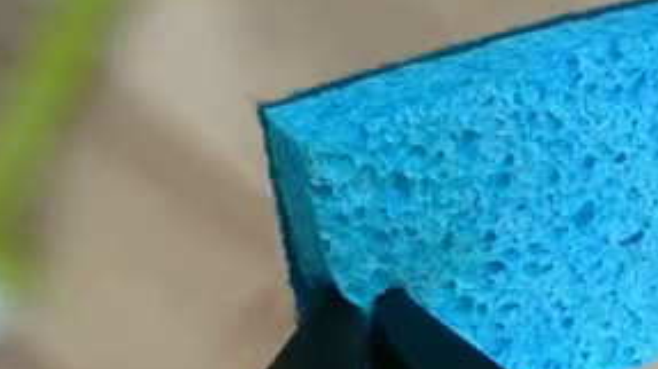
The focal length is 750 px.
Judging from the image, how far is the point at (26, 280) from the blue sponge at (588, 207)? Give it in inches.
As the crow flies, the point at (26, 280) to the blue sponge at (588, 207) is 7.0 in.
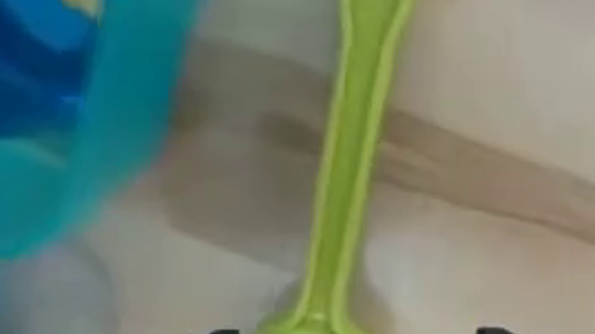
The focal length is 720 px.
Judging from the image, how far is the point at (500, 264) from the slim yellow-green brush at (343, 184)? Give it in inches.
As the crow flies, the point at (500, 264) to the slim yellow-green brush at (343, 184) is 2.1 in.
